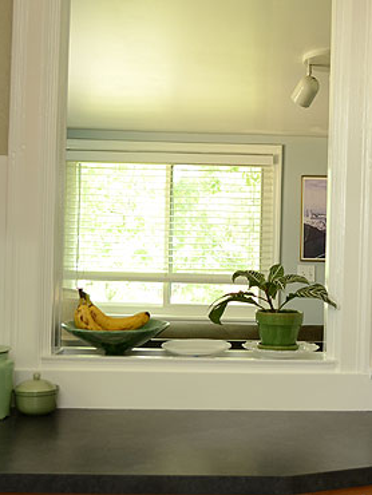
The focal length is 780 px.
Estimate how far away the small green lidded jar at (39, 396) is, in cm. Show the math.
Opposite edges: (14, 393), (58, 393)
Real span ≈ 11.1 cm
Span in pixels = 58 - 14 = 44 px
Distance = focal length × real span / span in pixels = 780 × 11.1 / 44 = 196.8 cm
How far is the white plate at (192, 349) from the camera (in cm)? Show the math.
Opposite edges: (161, 347), (230, 347)
Real span ≈ 19.5 cm
Span in pixels = 230 - 161 = 69 px
Distance = focal length × real span / span in pixels = 780 × 19.5 / 69 = 220.4 cm
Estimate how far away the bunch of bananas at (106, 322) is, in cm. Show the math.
Opposite edges: (77, 292), (150, 318)
Real span ≈ 21.9 cm
Span in pixels = √((150 - 77)² + (318 - 292)²) = 77 px
Distance = focal length × real span / span in pixels = 780 × 21.9 / 77 = 221.8 cm
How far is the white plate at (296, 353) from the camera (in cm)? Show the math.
Opposite edges: (244, 348), (319, 348)
Real span ≈ 20.8 cm
Span in pixels = 319 - 244 = 75 px
Distance = focal length × real span / span in pixels = 780 × 20.8 / 75 = 216.3 cm
